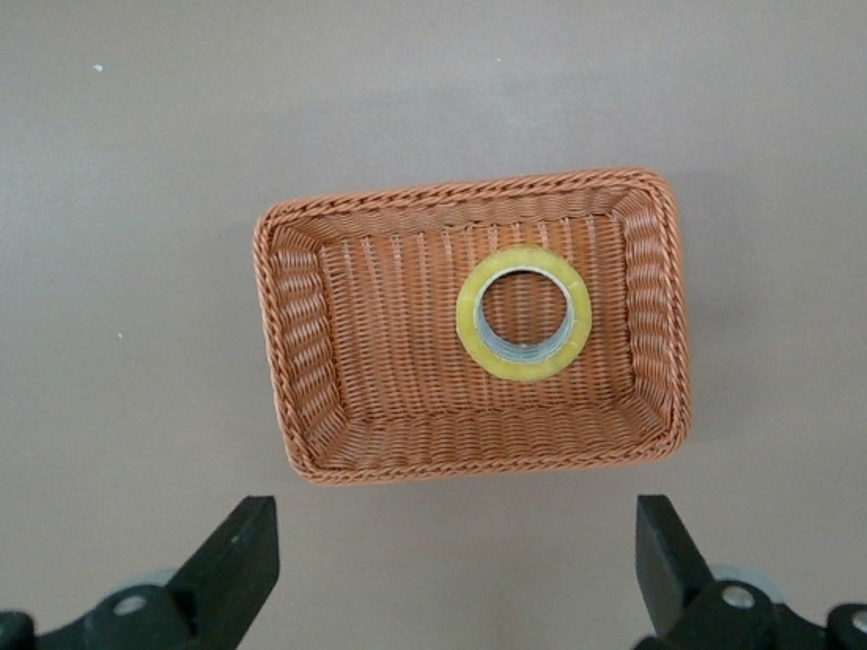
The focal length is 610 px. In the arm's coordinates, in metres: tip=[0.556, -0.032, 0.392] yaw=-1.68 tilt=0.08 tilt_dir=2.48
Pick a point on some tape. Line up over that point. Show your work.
Tape: at (509, 359)
Spot straight below the gripper: (503, 281)
Offset right in the image ≈ 0.004 m
Offset up in the image ≈ -0.059 m
Image right, in the arm's axes = (cos(yaw), sin(yaw)) = (cos(-1.68), sin(-1.68)) = (-0.109, -0.994)
Image up, in the arm's axes = (-sin(yaw), cos(yaw)) = (0.994, -0.109)
Move = offset right × image right + offset up × image up = 0.004 × (-0.109, -0.994) + (-0.059) × (0.994, -0.109) = (-0.059, 0.002) m
New position = tip + move = (0.556, -0.032) + (-0.059, 0.002) = (0.497, -0.030) m
Length of the move = √((-0.059)² + 0.002²) = 0.059 m
Lined up already (within 0.02 m)? 0.059 ≥ 0.02, so no
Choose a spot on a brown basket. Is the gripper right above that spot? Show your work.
Brown basket: at (386, 398)
Spot straight below the gripper: (503, 281)
Offset right in the image ≈ -0.112 m
Offset up in the image ≈ -0.108 m
Image right, in the arm's axes = (cos(yaw), sin(yaw)) = (cos(-1.68), sin(-1.68)) = (-0.109, -0.994)
Image up, in the arm's axes = (-sin(yaw), cos(yaw)) = (0.994, -0.109)
Move = offset right × image right + offset up × image up = -0.112 × (-0.109, -0.994) + (-0.108) × (0.994, -0.109) = (-0.095, 0.123) m
New position = tip + move = (0.556, -0.032) + (-0.095, 0.123) = (0.461, 0.091) m
Length of the move = √((-0.095)² + 0.123²) = 0.155 m
Lined up (within 0.02 m)? 0.155 ≥ 0.02, so no
